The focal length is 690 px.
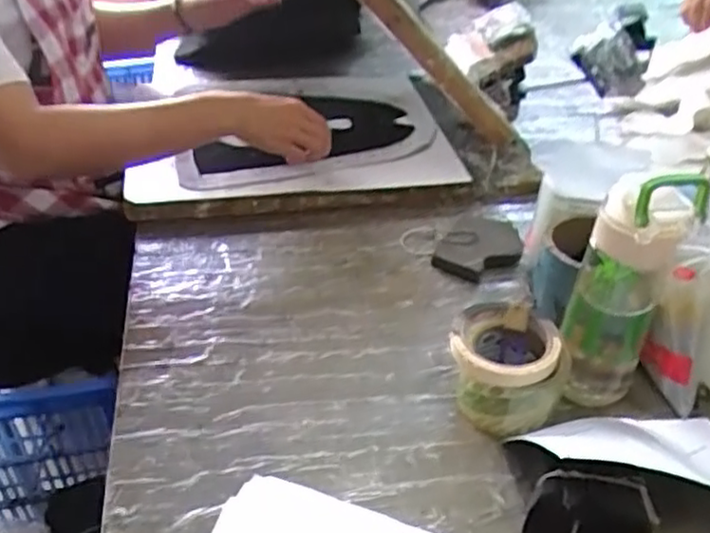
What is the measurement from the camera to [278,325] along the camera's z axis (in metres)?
0.723

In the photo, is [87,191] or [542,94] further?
[542,94]

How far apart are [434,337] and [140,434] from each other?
0.980ft

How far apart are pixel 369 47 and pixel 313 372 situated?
82.1cm

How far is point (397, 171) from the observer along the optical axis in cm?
93.5

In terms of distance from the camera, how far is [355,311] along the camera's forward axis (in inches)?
29.44

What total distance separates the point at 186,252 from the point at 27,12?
0.319 metres

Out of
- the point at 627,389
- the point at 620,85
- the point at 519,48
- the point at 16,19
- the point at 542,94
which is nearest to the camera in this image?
the point at 627,389

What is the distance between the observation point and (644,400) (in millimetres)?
654

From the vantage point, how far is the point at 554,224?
2.404 ft

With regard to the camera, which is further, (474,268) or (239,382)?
(474,268)

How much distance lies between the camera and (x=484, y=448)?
0.605 metres

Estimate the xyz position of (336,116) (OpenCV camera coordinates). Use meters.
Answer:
(-0.028, -0.222, 1.037)

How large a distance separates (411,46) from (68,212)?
500 mm

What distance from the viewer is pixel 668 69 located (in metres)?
1.223

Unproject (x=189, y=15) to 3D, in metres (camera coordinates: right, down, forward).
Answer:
(-0.253, -0.381, 1.065)

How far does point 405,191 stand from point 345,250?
134mm

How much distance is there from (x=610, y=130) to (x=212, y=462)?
0.817 meters

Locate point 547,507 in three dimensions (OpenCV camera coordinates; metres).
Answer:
(0.144, 0.181, 0.518)

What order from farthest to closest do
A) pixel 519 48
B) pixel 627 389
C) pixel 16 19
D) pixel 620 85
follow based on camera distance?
1. pixel 620 85
2. pixel 519 48
3. pixel 16 19
4. pixel 627 389

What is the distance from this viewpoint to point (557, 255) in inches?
26.48

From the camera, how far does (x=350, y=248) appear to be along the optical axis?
840 mm
